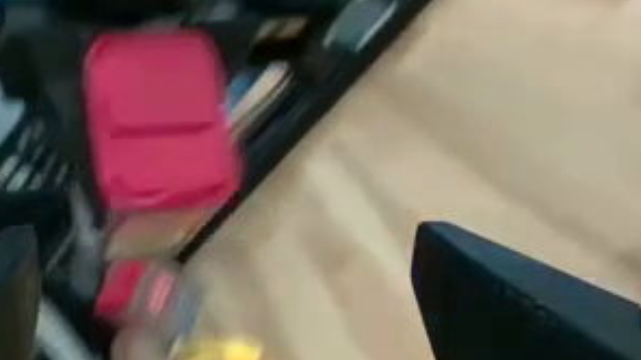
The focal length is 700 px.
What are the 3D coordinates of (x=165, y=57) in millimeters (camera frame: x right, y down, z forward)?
(-56, -44, 247)

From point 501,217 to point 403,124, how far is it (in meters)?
0.154

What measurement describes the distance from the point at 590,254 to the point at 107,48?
293 millimetres

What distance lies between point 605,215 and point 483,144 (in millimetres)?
118

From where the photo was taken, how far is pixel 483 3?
0.631 m

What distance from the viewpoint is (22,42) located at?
242 mm

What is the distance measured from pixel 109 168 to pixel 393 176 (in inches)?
14.52

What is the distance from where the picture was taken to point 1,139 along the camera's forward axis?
1.822 metres

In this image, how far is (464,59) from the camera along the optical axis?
603mm

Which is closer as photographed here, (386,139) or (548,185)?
(548,185)

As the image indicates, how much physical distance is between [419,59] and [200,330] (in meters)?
0.309

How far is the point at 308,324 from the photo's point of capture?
53.8 cm

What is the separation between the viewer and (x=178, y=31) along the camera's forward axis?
0.895ft

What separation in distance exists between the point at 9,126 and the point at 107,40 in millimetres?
1804

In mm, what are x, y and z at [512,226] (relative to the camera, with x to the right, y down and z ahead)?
(113, 27, 464)

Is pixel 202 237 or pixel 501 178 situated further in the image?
pixel 202 237

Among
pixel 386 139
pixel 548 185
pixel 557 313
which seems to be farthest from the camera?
pixel 386 139

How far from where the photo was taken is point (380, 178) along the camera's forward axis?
1.918 feet

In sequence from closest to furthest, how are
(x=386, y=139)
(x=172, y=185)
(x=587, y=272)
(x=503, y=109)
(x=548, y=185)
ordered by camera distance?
1. (x=172, y=185)
2. (x=587, y=272)
3. (x=548, y=185)
4. (x=503, y=109)
5. (x=386, y=139)

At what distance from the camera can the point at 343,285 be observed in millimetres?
537

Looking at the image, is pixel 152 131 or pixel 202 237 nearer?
pixel 152 131

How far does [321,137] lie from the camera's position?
2.255 feet

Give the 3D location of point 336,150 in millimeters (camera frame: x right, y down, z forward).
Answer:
(12, -27, 655)
